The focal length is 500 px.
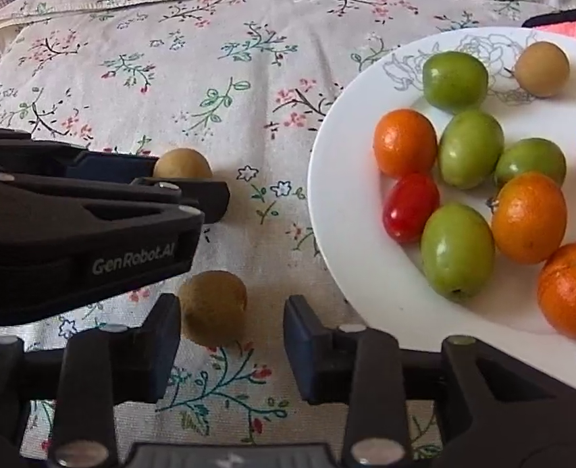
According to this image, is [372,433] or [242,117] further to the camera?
[242,117]

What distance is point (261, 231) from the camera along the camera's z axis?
0.695 feet

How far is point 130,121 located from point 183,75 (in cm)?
4.2

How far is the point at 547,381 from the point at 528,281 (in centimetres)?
10.8

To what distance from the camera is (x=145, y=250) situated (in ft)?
0.384

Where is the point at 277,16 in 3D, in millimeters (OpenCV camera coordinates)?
(-4, -141, 307)

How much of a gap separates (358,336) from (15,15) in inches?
16.15

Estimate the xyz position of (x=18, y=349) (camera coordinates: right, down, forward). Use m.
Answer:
(-0.049, 0.023, 0.082)

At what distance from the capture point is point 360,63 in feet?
0.868

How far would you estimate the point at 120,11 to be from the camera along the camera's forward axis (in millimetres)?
348

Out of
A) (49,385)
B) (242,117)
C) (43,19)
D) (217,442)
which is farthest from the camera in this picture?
(43,19)

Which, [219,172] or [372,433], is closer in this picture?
[372,433]

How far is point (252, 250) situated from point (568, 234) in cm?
13.2

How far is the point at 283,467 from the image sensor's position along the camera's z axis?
58 mm

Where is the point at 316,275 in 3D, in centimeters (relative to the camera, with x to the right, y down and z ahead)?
(1.1, 1.6, 19.6)

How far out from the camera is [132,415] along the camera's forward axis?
0.171m

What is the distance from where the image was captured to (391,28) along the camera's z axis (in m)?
0.287

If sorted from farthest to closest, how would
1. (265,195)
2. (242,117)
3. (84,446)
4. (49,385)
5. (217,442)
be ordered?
(242,117) → (265,195) → (217,442) → (49,385) → (84,446)

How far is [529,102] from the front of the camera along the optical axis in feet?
0.737

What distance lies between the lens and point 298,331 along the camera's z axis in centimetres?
11.3

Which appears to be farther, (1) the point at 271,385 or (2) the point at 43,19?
(2) the point at 43,19

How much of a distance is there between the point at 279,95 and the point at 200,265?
10.5 cm

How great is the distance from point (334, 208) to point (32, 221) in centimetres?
12.8
